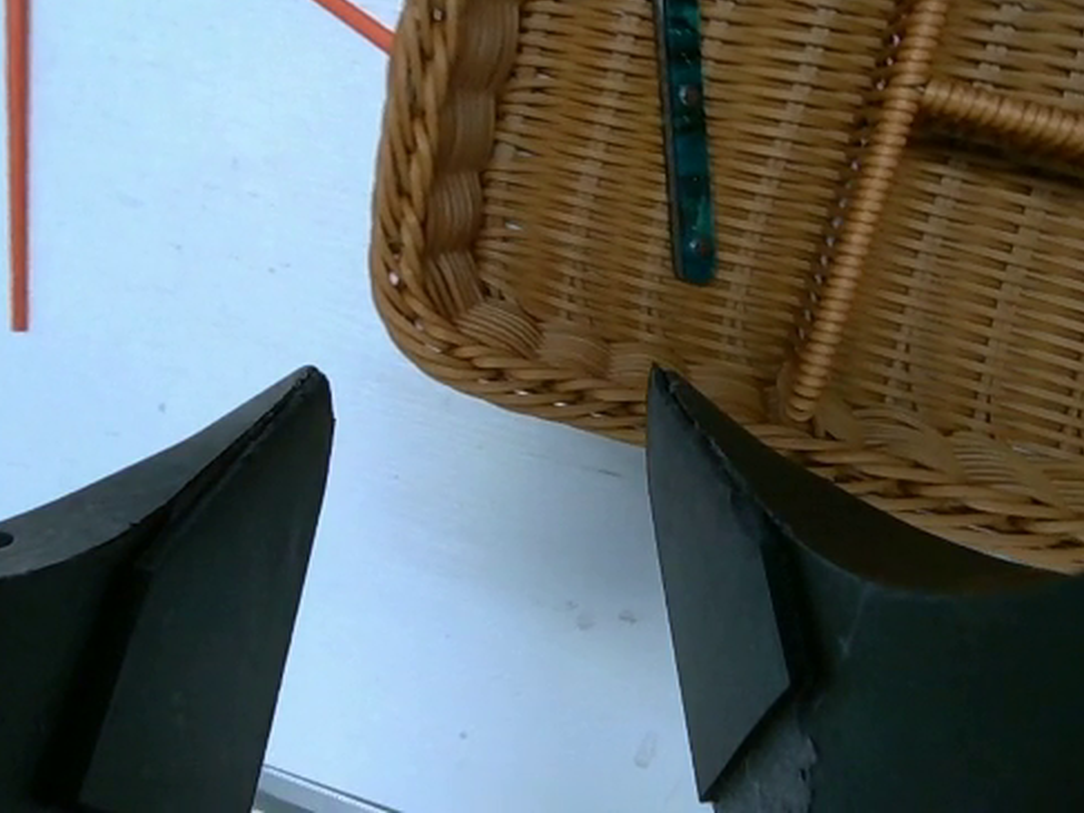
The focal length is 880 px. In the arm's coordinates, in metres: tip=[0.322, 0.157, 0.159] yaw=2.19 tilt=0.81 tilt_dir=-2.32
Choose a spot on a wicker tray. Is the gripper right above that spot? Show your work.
Wicker tray: at (481, 36)
Spot straight below the gripper: (594, 299)
Offset right in the picture ≈ -0.029 m
Offset up in the picture ≈ 0.080 m
Picture right, in the arm's axes = (cos(yaw), sin(yaw)) = (cos(2.19), sin(2.19)) = (-0.580, 0.814)
Picture up, in the arm's axes = (-sin(yaw), cos(yaw)) = (-0.814, -0.580)
Move = offset right × picture right + offset up × picture up = -0.029 × (-0.580, 0.814) + 0.080 × (-0.814, -0.580) = (-0.048, -0.070) m
New position = tip + move = (0.322, 0.157) + (-0.048, -0.070) = (0.274, 0.087) m
Distance to move = √((-0.048)² + (-0.070)²) = 0.085 m
Lined up (within 0.02 m)? 0.085 ≥ 0.02, so no
